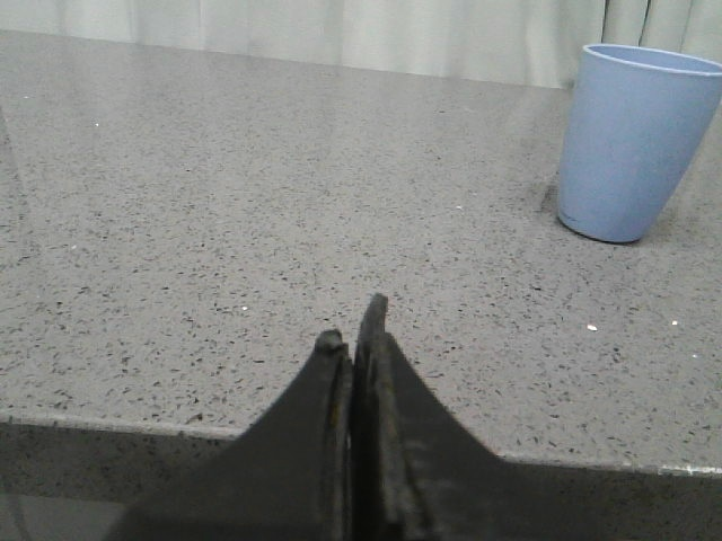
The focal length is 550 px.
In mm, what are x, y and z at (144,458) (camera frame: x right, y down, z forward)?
(-72, 71, 186)

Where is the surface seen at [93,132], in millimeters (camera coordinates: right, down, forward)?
(-207, -87, 429)

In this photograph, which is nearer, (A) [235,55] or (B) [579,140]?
(B) [579,140]

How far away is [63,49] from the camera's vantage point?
0.679 metres

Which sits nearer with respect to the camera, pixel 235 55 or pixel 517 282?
pixel 517 282

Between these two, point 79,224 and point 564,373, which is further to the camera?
point 79,224

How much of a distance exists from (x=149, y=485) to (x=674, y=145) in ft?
0.974

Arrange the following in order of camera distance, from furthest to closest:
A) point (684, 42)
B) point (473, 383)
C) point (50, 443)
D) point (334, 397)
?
point (684, 42) > point (473, 383) > point (50, 443) > point (334, 397)

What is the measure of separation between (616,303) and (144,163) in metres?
0.309

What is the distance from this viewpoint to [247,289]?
26.0 centimetres

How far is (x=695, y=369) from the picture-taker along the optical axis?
0.240m

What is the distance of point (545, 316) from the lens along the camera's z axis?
26.4cm

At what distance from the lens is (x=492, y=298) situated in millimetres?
274

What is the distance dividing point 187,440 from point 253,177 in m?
0.228

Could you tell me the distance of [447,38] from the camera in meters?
0.736

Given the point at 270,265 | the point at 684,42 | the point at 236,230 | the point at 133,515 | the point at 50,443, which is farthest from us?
the point at 684,42

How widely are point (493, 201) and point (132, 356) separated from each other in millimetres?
259

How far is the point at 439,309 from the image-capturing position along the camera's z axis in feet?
0.854

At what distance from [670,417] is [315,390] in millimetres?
178

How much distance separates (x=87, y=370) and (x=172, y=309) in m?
0.045

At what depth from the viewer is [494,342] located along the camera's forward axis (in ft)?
0.795

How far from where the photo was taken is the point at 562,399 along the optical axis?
21.5 cm

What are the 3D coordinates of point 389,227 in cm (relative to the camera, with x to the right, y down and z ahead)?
(1.7, -1.1, 33.4)
